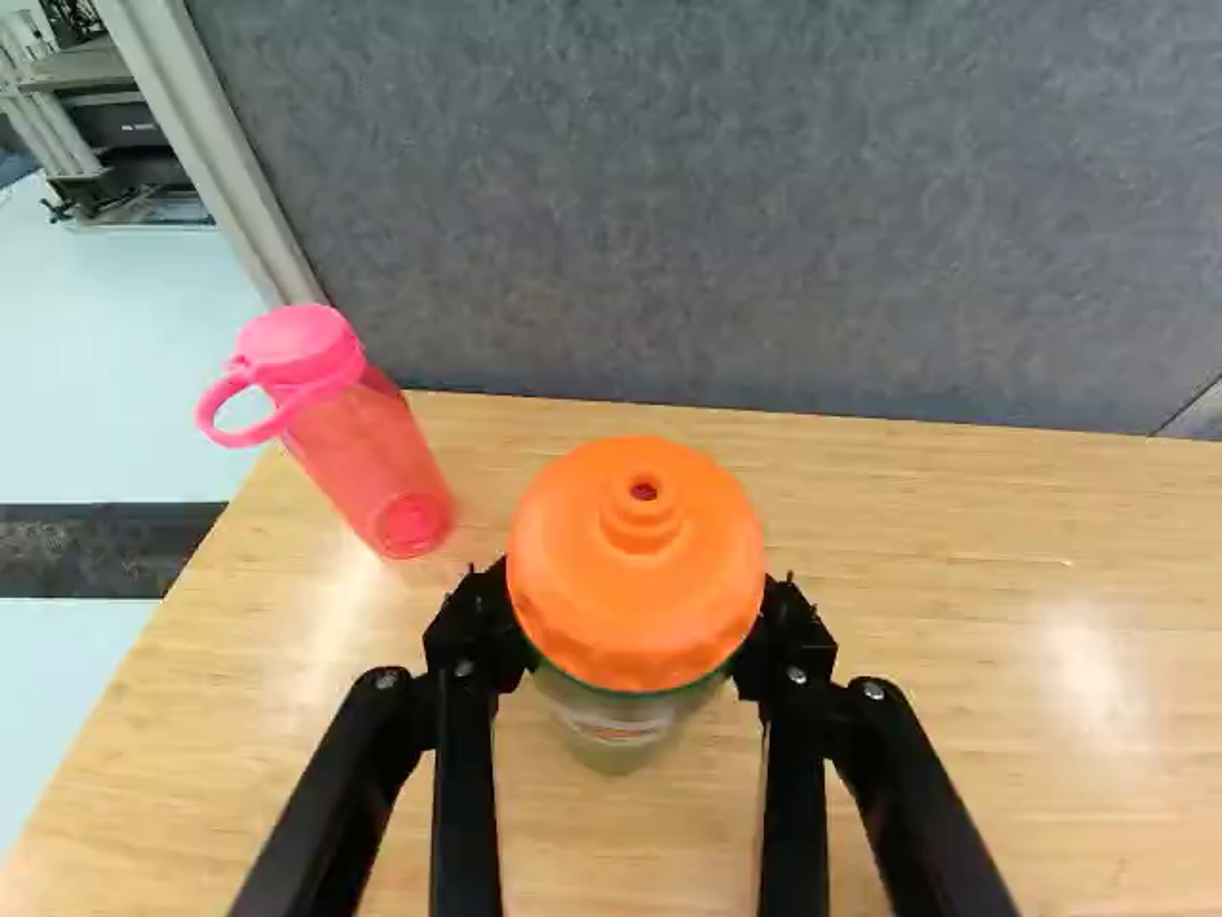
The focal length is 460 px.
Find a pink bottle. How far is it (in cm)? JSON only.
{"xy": [340, 419], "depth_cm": 23.1}
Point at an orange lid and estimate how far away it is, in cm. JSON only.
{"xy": [634, 558], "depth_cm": 10.4}
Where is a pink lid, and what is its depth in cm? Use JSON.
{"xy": [298, 352], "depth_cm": 20.7}
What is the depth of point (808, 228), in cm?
32.7
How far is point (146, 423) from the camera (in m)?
1.336
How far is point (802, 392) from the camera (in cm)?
44.3
